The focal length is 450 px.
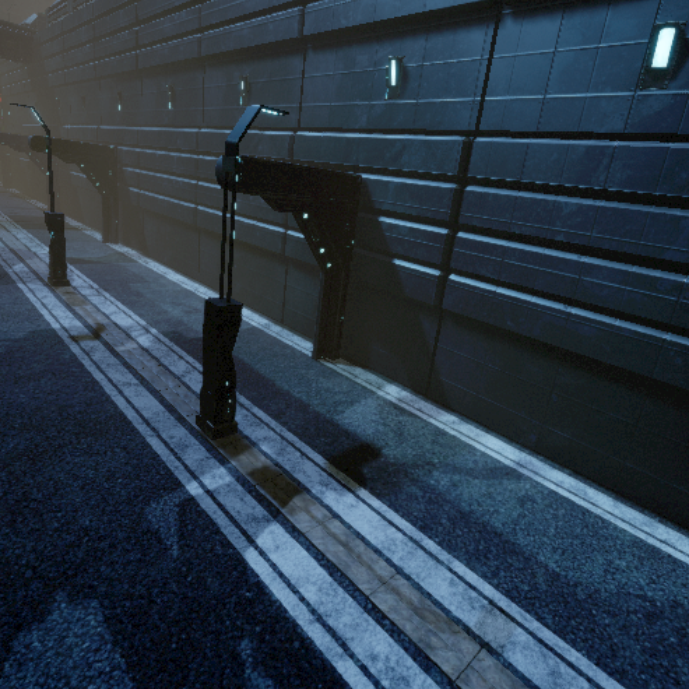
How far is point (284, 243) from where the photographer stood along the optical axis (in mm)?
13913

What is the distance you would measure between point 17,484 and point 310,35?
1197 cm

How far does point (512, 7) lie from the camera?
790cm

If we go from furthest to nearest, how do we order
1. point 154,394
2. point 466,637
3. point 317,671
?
point 154,394 > point 466,637 > point 317,671

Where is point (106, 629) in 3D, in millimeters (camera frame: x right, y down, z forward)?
(-2418, 2905, 4868)

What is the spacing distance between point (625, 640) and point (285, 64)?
48.5 feet

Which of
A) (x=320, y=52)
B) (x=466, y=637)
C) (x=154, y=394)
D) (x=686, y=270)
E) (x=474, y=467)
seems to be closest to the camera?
(x=466, y=637)

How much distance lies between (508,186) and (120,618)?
892 centimetres

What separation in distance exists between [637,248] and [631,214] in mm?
553

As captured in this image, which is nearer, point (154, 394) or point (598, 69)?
point (598, 69)

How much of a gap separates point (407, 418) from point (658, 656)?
5.52 m

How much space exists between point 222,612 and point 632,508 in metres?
6.83

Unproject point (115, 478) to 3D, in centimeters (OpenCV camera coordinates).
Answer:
(-343, 199, 702)

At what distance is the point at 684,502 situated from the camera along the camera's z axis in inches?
284

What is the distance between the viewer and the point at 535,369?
8.70 m

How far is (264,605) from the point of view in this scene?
5286 mm

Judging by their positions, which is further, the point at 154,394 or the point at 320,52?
the point at 320,52

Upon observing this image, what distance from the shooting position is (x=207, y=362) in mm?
7949

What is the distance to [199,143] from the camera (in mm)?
16755

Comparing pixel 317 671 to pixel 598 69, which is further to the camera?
pixel 598 69

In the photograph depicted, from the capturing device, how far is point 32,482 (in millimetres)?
6758

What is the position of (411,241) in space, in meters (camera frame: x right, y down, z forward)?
(1.58, -2.42, 10.18)

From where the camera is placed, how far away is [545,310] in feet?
26.8
